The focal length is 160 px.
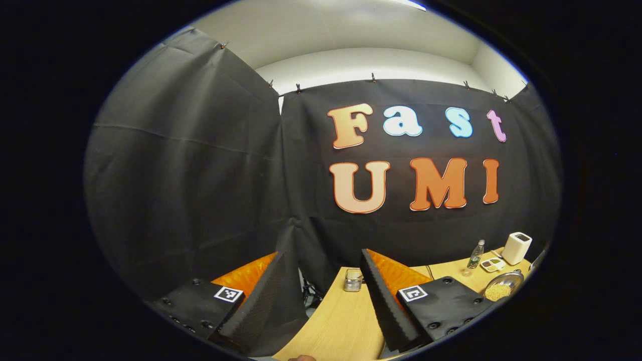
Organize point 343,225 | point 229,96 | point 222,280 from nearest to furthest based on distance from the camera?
point 222,280, point 229,96, point 343,225

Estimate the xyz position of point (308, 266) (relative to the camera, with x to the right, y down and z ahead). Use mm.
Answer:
(-83, 682, 983)

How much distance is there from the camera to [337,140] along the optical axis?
896 millimetres

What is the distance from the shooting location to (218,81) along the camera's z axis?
44.7 centimetres

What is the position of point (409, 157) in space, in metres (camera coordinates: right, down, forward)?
(0.460, -0.142, 0.735)

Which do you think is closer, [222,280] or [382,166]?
[222,280]

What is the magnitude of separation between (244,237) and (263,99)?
0.87 m

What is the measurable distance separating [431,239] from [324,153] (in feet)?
2.71

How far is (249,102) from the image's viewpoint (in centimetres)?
68.5

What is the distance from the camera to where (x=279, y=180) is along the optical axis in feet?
3.18

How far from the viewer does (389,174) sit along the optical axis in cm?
77.1

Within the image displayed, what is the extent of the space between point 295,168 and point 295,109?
0.49m

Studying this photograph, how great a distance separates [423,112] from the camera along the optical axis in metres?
0.71

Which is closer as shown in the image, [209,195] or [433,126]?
[209,195]

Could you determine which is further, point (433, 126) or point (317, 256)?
point (317, 256)

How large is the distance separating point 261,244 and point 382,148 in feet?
2.78

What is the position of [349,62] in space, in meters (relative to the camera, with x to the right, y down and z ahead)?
(0.272, -1.273, 1.097)

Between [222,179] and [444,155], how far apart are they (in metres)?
1.05

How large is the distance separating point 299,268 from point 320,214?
1.731ft

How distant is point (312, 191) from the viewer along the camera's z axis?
3.208ft

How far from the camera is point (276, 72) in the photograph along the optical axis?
1.50 metres

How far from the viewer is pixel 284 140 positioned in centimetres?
102.2

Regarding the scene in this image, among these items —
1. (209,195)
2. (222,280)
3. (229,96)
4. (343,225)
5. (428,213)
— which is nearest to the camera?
(222,280)
